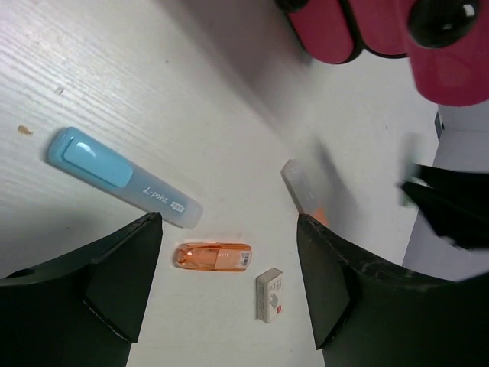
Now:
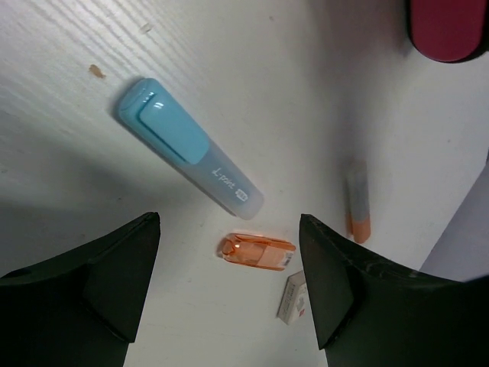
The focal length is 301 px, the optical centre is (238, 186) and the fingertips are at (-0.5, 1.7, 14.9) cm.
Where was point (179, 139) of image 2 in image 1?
[103, 168]
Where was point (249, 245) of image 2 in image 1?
[201, 251]
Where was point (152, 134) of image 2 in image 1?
[78, 169]
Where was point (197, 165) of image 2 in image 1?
[126, 187]
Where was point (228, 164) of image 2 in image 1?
[158, 182]
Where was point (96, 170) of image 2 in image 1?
[40, 207]
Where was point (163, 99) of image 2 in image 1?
[81, 139]
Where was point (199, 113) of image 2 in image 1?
[122, 146]
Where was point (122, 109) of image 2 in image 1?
[51, 154]
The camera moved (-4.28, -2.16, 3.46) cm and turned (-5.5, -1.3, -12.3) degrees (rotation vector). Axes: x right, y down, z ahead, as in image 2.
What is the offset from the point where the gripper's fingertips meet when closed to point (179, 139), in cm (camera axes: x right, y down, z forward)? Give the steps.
In image 1: (103, 168)
Lens distortion: small
Without the rotation = (103, 168) rotated by (5.5, 1.3, 12.3) degrees = (119, 111)
Disparity in x = 119 - 179 = -60 px
Pixels from centre = 119 - 238 = -119 px
Depth = (focal length * move right - pixels from centre * move ahead) / disparity = (301 * (-4.28) - (-119) * 3.46) / (-60) = (-1288.28 - (-411.74)) / (-60) = -876.54 / (-60) = 14.6 cm
Right of the camera = (x - centre x) * depth / focal length = (179 - 238) * 14.6 / 301 = -2.9 cm
Down from the camera = (y - centre y) * depth / focal length = (139 - 186) * 14.6 / 301 = -2.3 cm
Offset = (right, down, depth) - fingertips = (-2.9, -2.3, 14.6) - (-0.5, 1.7, 14.9) = (-2.4, -4.0, -0.3) cm
Is that point where the fingertips would close? no
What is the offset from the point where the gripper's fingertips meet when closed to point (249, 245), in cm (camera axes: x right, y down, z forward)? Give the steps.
In image 1: (201, 251)
Lens distortion: small
Without the rotation = (201, 251) rotated by (5.5, 1.3, 12.3) degrees = (199, 213)
Disparity in x = 199 - 249 = -50 px
Pixels from centre = 199 - 238 = -39 px
Depth = (focal length * move right - pixels from centre * move ahead) / disparity = (301 * (-4.28) - (-39) * 3.46) / (-50) = (-1288.28 - (-134.94)) / (-50) = -1153.34 / (-50) = 23.1 cm
Right of the camera = (x - centre x) * depth / focal length = (249 - 238) * 23.1 / 301 = 0.8 cm
Down from the camera = (y - centre y) * depth / focal length = (245 - 186) * 23.1 / 301 = 4.5 cm
Offset = (right, down, depth) - fingertips = (0.8, 4.5, 23.1) - (-0.5, 1.7, 14.9) = (1.3, 2.8, 8.2) cm
Is that point where the fingertips would close? no
